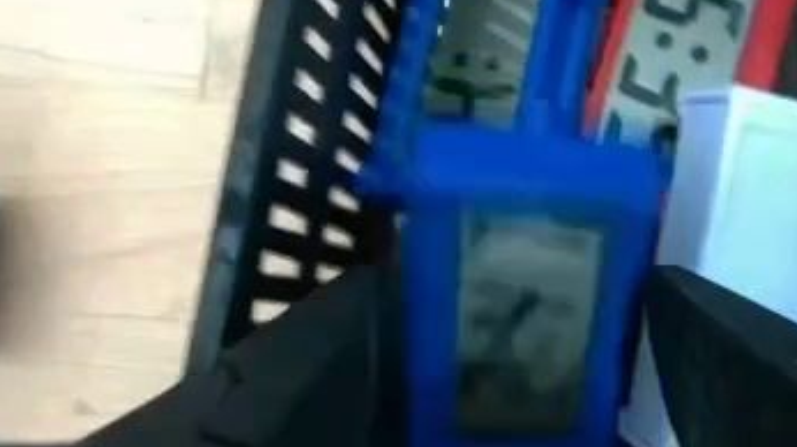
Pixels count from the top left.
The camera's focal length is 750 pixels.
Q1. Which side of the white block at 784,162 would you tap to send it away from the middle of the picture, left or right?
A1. left

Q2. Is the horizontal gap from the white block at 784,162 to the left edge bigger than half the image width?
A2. yes

